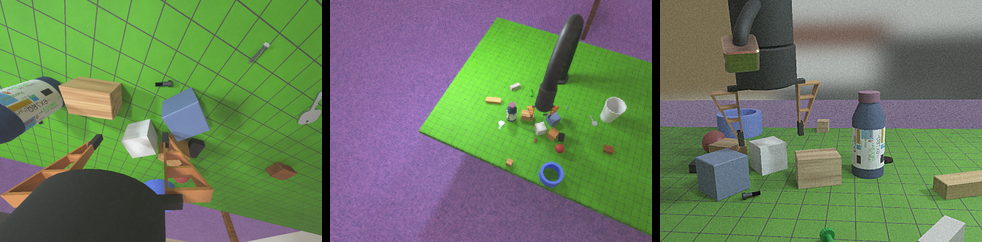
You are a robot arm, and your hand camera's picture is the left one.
camera depth of the block near (140, 139): 6.8 inches
camera depth of the bottle near (27, 106): 5.1 inches
camera depth of the spot at (311, 150): 9.2 inches
camera depth of the spot at (196, 73): 6.2 inches
